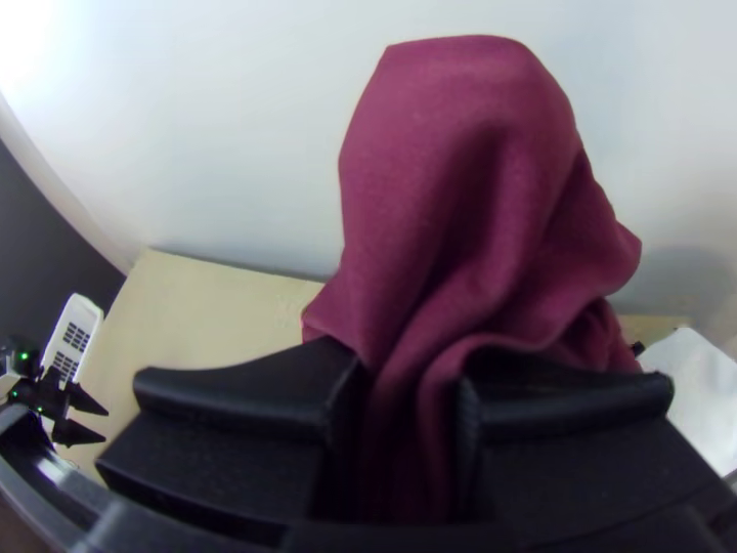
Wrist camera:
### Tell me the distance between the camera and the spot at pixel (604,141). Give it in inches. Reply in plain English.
In camera coordinates, the spot at pixel (604,141) has a depth of 10.3 inches.

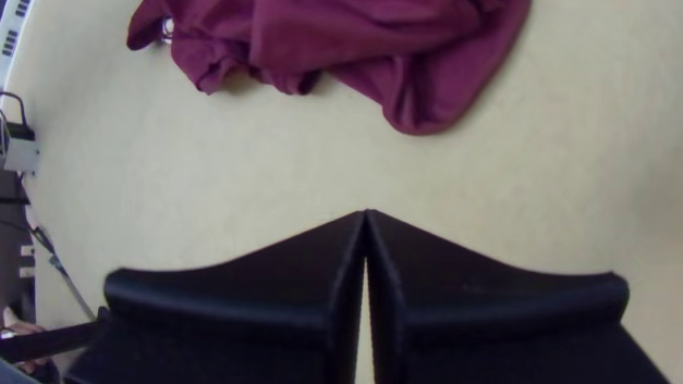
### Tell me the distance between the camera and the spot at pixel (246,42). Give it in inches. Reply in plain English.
In camera coordinates, the spot at pixel (246,42) has a depth of 10.1 inches.

